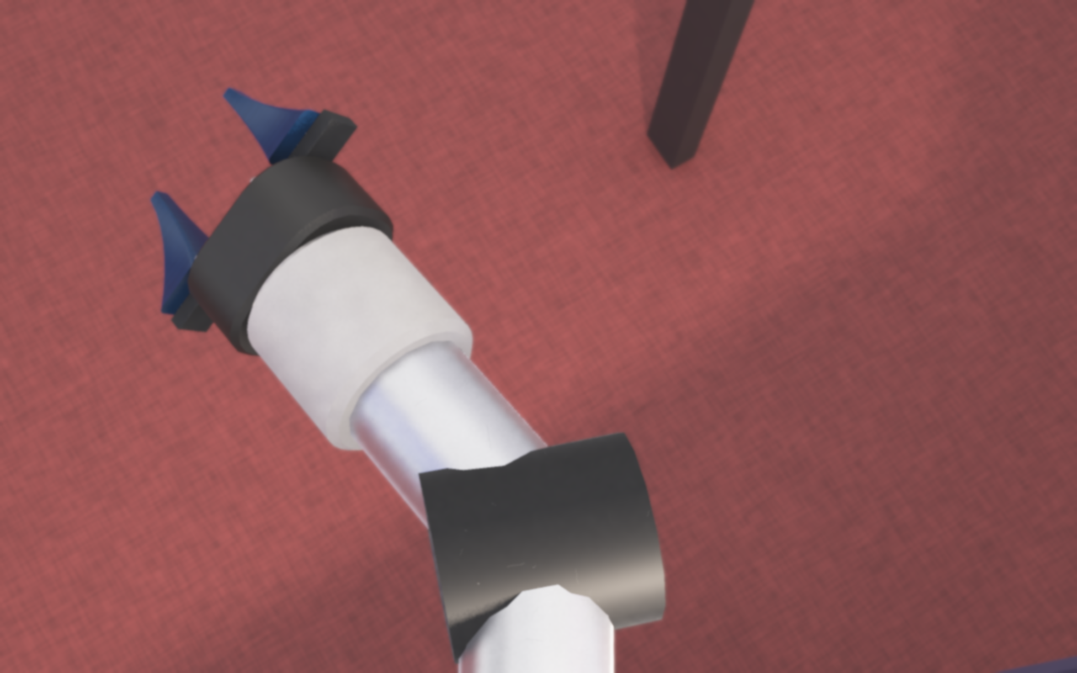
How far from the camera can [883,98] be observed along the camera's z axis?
65.07 inches

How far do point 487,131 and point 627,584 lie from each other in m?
1.23

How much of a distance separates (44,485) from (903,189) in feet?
3.23

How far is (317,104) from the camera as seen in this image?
5.284 feet

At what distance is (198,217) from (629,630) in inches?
25.18

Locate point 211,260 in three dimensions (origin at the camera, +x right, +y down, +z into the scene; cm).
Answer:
(-11.1, -2.6, 48.6)

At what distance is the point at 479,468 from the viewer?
43.6 cm

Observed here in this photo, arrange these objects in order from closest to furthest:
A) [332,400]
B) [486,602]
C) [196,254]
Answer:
[486,602]
[332,400]
[196,254]

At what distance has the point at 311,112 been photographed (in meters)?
0.49

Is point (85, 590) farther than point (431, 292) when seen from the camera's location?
Yes

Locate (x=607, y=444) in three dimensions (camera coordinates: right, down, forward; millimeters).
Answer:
(21, 33, 439)

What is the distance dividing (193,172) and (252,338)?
45.17 inches

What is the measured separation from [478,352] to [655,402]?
197 millimetres

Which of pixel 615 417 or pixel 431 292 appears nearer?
pixel 431 292

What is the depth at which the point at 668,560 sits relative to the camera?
148.1 cm

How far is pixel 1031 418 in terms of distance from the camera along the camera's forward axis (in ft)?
5.08

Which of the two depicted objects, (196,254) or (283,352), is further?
(196,254)

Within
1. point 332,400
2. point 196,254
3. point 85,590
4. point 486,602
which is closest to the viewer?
point 486,602

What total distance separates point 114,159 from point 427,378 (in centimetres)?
122.4

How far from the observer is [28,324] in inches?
59.72

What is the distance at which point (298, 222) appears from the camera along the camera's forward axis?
471mm

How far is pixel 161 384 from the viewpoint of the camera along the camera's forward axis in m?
1.51

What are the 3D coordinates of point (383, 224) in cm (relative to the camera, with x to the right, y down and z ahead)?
(-5.4, -3.9, 49.5)
